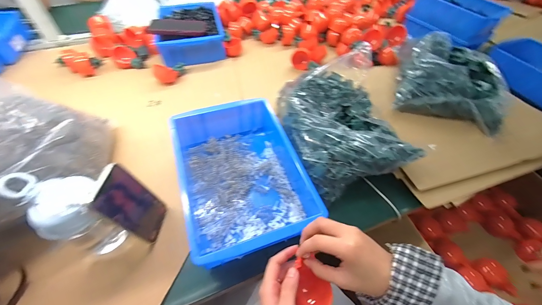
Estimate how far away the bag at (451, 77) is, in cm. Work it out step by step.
Edges: (399, 64), (509, 94)
Physical size across the line of sight ≈ 29.7 cm
Size in pixels = √((509 − 399)² + (94 − 64)²) = 114 px
Focal length ≈ 240 px
Distance from the camera = focal length × physical size ÷ size in pixels = 240 × 29.7 ÷ 114 = 62.5 cm
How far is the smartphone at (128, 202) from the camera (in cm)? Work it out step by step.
Edges: (96, 181), (162, 222)
Physical size across the line of sight ≈ 11.9 cm
Size in pixels = √((162 − 96)² + (222 − 181)²) = 78 px
Distance from the camera = focal length × physical size ÷ size in pixels = 240 × 11.9 ÷ 78 = 36.6 cm
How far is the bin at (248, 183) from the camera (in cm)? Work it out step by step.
Edges: (212, 105), (264, 248)
Physical size across the line of sight ≈ 28.4 cm
Size in pixels = √((264 − 212)² + (248 − 105)²) = 152 px
Distance from the camera = focal length × physical size ÷ size in pixels = 240 × 28.4 ÷ 152 = 44.8 cm
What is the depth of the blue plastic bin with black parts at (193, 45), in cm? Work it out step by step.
Edges: (155, 36), (224, 36)
Physical size across the line of sight ≈ 23.8 cm
Size in pixels = 224 − 155 = 69 px
Distance from the camera = focal length × physical size ÷ size in pixels = 240 × 23.8 ÷ 69 = 82.8 cm
